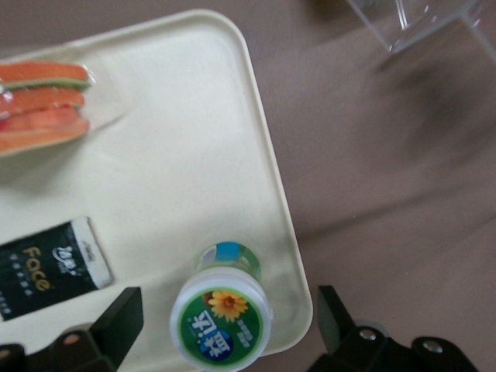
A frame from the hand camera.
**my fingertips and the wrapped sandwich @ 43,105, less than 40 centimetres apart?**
yes

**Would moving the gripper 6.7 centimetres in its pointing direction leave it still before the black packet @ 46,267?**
no

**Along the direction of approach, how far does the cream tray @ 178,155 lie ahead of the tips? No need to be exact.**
approx. 9 centimetres

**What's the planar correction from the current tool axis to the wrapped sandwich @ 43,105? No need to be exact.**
left by 12 centimetres, up by 10 centimetres

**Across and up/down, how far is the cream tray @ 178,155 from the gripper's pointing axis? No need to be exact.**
left by 5 centimetres, up by 7 centimetres

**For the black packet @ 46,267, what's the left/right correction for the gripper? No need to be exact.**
left by 13 centimetres

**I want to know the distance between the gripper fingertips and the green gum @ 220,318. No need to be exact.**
approx. 2 centimetres

